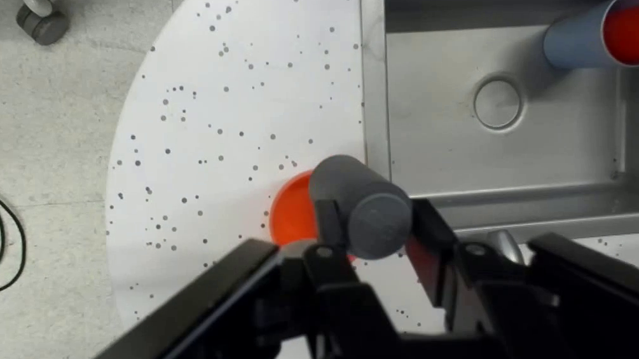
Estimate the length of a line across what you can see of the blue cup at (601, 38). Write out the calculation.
True size ≈ 4.1 cm
Opposite edges: (600, 4), (602, 67)
Size in pixels = √((602 − 600)² + (67 − 4)²) = 63 px
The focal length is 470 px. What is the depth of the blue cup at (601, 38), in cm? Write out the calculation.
Distance = focal length × true size ÷ size in pixels = 470 × 4.1 ÷ 63 = 30.6 cm
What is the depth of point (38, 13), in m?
0.71
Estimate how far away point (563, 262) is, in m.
0.12
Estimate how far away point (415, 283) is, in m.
0.31
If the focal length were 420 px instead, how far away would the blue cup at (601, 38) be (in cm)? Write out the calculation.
Distance = focal length × true size ÷ size in pixels = 420 × 4.1 ÷ 63 = 27.3 cm
